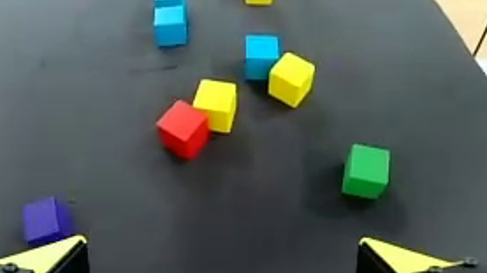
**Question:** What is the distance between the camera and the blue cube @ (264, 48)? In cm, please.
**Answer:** roughly 33.7 centimeters

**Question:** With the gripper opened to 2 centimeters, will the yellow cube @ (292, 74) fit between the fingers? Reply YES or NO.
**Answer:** NO

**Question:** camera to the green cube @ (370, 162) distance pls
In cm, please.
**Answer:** roughly 26.2 centimeters

